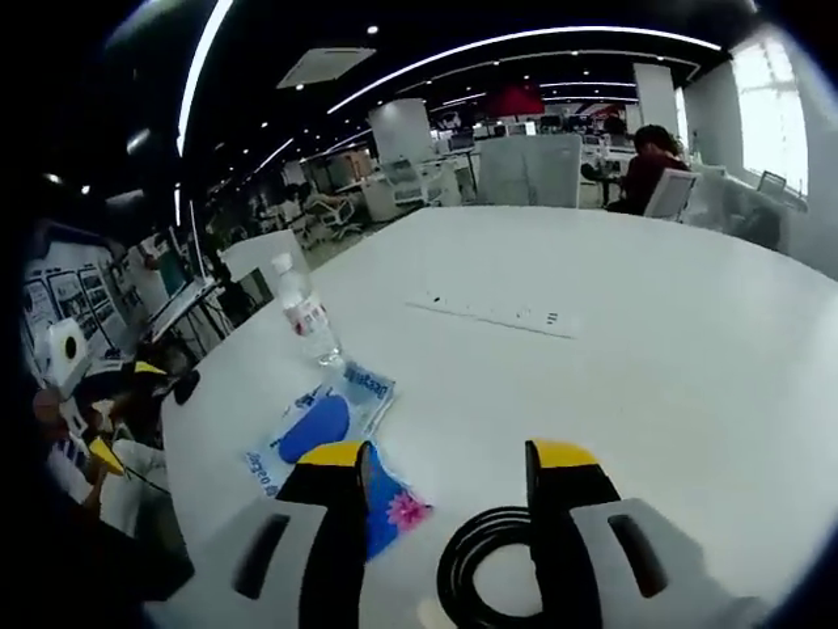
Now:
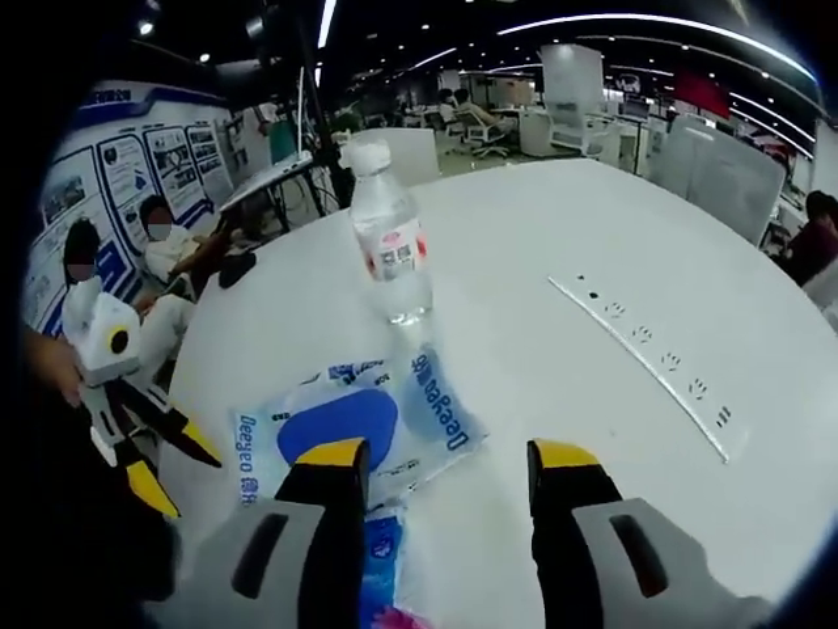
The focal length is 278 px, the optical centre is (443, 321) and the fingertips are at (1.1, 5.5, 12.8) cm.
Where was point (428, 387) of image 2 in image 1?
[357, 378]
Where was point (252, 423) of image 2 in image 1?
[257, 456]
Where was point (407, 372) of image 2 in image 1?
[343, 380]
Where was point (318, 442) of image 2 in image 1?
[313, 444]
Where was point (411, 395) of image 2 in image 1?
[350, 387]
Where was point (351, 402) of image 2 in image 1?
[317, 410]
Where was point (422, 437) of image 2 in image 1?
[364, 402]
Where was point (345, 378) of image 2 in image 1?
[306, 402]
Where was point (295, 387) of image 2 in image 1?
[277, 421]
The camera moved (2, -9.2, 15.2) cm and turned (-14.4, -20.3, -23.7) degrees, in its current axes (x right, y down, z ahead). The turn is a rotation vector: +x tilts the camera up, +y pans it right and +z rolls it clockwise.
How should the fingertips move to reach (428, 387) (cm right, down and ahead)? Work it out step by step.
In image 1: (357, 378)
Lens distortion: small
With the camera's turn undone = (357, 378) rotated by (14.4, 20.3, 23.7) degrees = (456, 290)
Shift in y = 290 - 387 = -97 px
Pixels from centre = 290 - 321 = -31 px
Depth = (focal length * move down - pixels from centre * move ahead) / shift = (278 * (-9.2) - (-31) * 15.2) / (-97) = (-2557.6 - (-471.2)) / (-97) = -2086.4 / (-97) = 21.5 cm
Right of the camera = (x - centre x) * depth / focal length = (428 - 443) * 21.5 / 278 = -1.2 cm
Down from the camera = (y - centre y) * depth / focal length = (387 - 321) * 21.5 / 278 = 5.1 cm
From the fingertips = (right, down, depth) - fingertips = (-1.2, 5.1, 21.5) - (1.1, 5.5, 12.8) = (-2.3, -0.4, 8.7) cm
Between the fingers? no
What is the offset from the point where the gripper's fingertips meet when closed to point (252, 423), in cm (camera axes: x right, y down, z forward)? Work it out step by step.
In image 1: (257, 456)
Lens distortion: too large to triangulate
Estimated depth: about 20.2 cm
Right of the camera: about -18.1 cm
Down from the camera: about 9.7 cm
From the fingertips = (right, down, depth) - fingertips = (-18.1, 9.7, 20.2) - (1.1, 5.5, 12.8) = (-19.2, 4.2, 7.4) cm
Between the fingers? no
